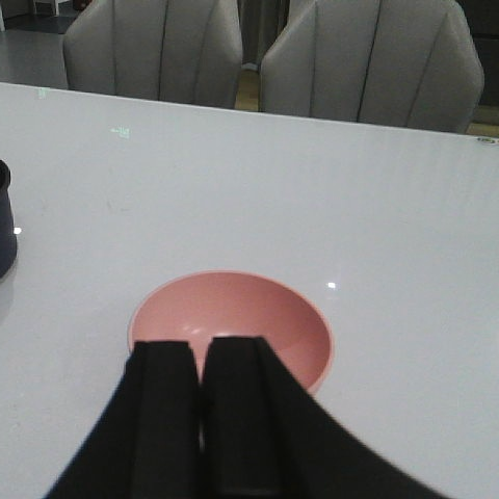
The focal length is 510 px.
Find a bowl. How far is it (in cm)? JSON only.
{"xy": [199, 307], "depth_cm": 39.4}
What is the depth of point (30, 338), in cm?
41.0
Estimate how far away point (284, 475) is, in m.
0.07
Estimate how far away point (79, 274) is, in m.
0.48
